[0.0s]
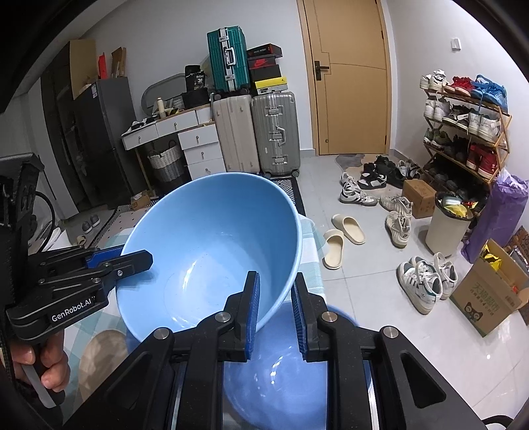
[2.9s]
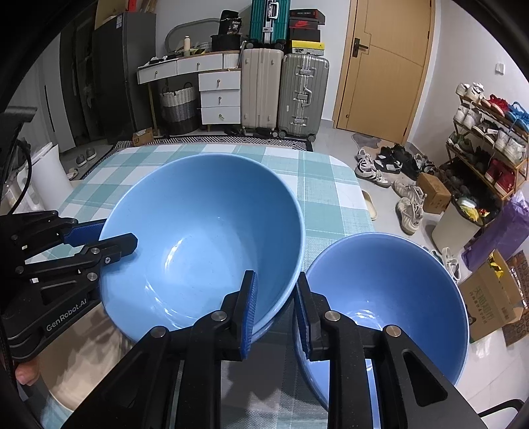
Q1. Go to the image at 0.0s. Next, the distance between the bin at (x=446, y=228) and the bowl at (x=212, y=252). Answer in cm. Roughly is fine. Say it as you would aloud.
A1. one hundred twenty-three centimetres

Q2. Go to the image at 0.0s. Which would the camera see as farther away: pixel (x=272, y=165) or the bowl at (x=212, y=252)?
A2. pixel (x=272, y=165)

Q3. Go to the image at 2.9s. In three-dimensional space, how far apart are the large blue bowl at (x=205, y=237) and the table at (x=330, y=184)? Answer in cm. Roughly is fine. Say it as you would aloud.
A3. thirty-one centimetres

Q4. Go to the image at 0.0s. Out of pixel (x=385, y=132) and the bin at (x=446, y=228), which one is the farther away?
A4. pixel (x=385, y=132)

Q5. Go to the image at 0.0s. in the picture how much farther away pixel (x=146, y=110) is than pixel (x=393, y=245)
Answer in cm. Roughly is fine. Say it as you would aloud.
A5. seventy-one centimetres

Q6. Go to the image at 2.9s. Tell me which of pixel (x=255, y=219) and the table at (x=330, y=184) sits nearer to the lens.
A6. pixel (x=255, y=219)

